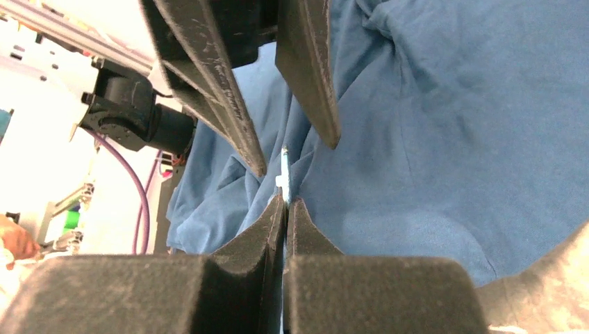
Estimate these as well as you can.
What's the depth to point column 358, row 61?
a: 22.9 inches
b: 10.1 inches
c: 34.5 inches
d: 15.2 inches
b
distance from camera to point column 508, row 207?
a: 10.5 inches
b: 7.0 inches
b
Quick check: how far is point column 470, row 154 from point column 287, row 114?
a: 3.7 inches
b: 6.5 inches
b
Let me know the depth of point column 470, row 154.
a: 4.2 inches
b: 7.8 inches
b
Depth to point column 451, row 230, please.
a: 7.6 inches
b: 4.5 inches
a
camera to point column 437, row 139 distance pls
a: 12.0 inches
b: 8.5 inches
b
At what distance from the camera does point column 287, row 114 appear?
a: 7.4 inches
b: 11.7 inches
b
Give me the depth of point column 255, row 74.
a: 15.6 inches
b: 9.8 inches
a
